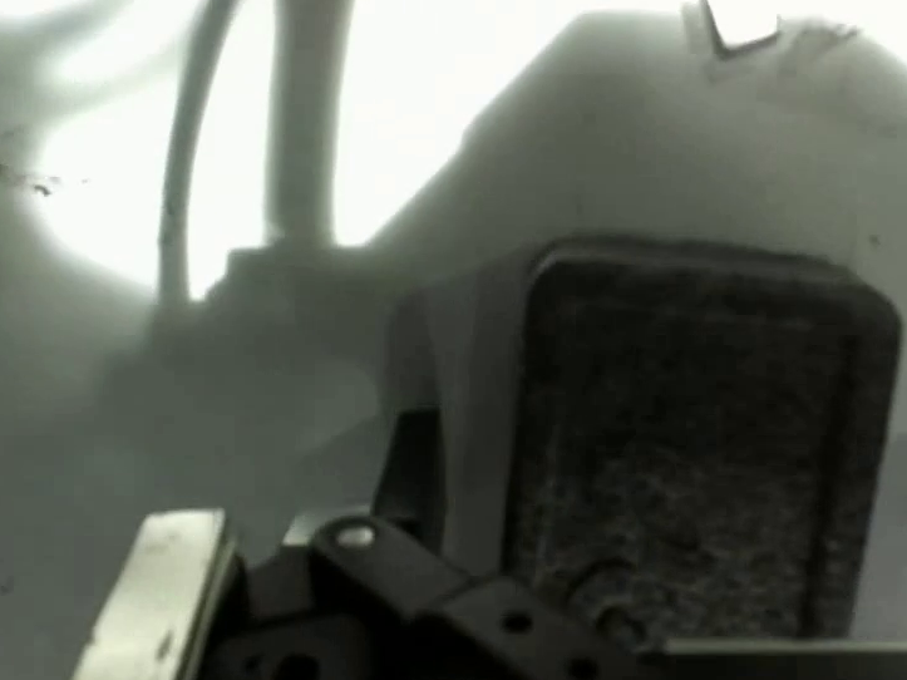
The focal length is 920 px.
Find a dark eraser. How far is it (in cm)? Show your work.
Pixel: (698, 444)
Endpoints: (514, 429), (878, 468)
Size in pixels = sqrt((878 - 514)^2 + (468 - 429)^2) = 366 px
True size ≈ 5.7 cm
Distance from the camera = focal length * true size / size in pixels = 920 * 5.7 / 366 = 14.3 cm
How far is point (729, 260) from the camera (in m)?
0.142
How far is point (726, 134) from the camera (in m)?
0.144
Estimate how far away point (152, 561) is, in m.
0.105
